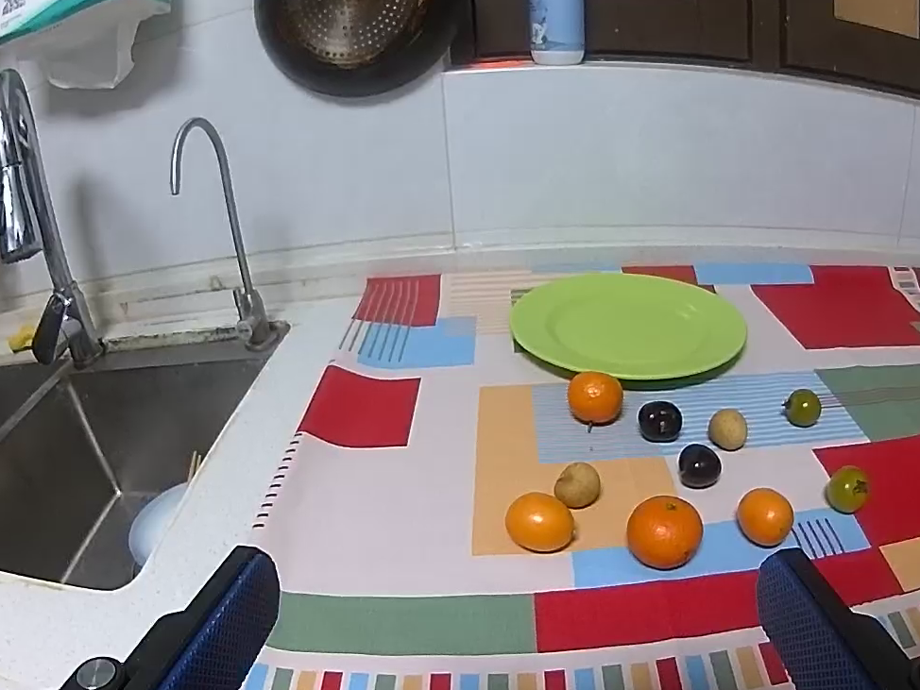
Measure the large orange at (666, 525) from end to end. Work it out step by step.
Physical size: about 3.9 cm
Edges: (647, 565), (680, 499)
Size in the image = sqrt((680 - 647)^2 + (565 - 499)^2) = 74 px
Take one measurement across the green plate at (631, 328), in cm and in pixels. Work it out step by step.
Physical size: about 21.6 cm
Edges: (510, 316), (745, 337)
Size in the image = sqrt((745 - 510)^2 + (337 - 316)^2) = 236 px
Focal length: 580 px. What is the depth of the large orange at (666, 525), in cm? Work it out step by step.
Distance = focal length * physical size / size in the image = 580 * 3.9 / 74 = 30.6 cm
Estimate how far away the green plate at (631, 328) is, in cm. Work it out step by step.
Distance = focal length * physical size / size in the image = 580 * 21.6 / 236 = 53.1 cm
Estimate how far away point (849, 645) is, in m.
0.072
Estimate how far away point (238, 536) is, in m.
0.326
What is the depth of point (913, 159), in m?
0.582
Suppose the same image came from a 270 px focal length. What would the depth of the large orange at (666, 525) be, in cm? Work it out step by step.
Distance = focal length * physical size / size in the image = 270 * 3.9 / 74 = 14.2 cm
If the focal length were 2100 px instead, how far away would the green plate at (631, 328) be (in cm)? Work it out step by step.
Distance = focal length * physical size / size in the image = 2100 * 21.6 / 236 = 192.2 cm
